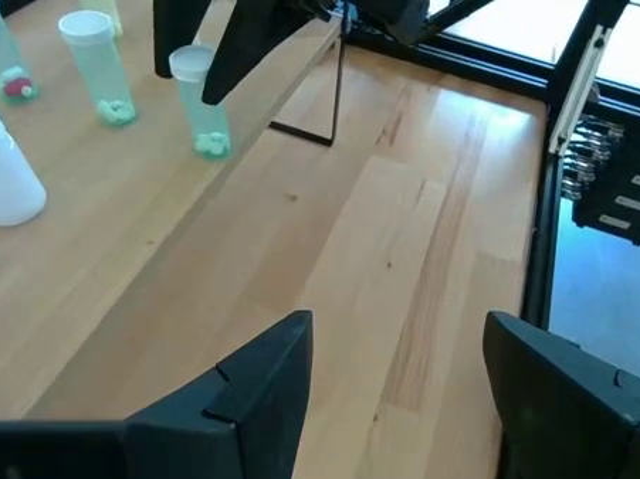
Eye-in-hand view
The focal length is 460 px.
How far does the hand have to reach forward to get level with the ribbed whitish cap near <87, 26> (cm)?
18.0 centimetres.
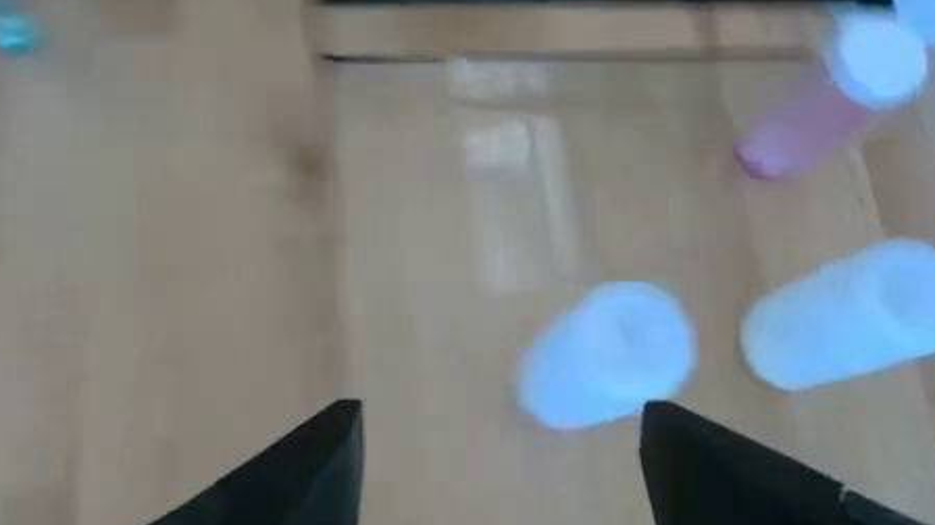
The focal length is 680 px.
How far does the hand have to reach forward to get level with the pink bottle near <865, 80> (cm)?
11.1 centimetres.
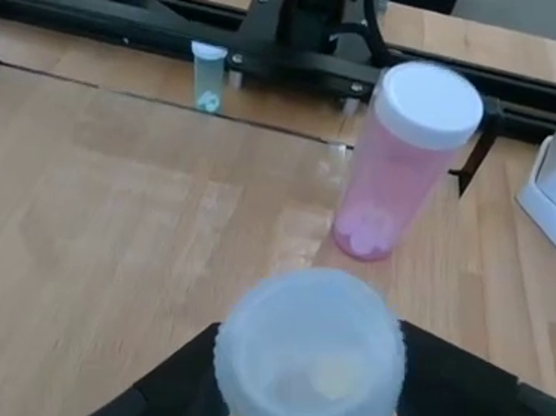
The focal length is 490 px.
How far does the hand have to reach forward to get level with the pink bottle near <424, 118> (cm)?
2.6 centimetres.
